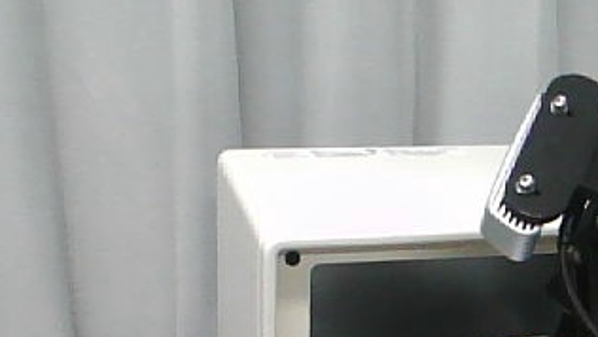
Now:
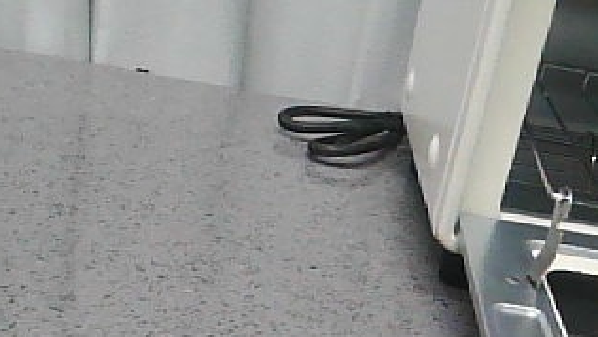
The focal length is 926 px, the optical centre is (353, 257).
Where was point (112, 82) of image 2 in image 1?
out of view
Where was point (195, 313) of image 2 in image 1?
out of view
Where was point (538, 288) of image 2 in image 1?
out of view
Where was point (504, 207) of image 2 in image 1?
out of view
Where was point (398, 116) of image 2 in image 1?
out of view
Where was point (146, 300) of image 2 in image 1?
out of view
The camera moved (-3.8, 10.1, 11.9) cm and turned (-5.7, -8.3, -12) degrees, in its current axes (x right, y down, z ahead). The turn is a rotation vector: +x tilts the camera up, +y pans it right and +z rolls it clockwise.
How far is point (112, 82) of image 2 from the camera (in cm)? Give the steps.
Same point in image 1: out of view, so can't triangulate
Estimated depth ≈ 62.5 cm
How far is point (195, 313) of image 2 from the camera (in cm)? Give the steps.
Same point in image 1: out of view, so can't triangulate
Estimated depth ≈ 37.4 cm
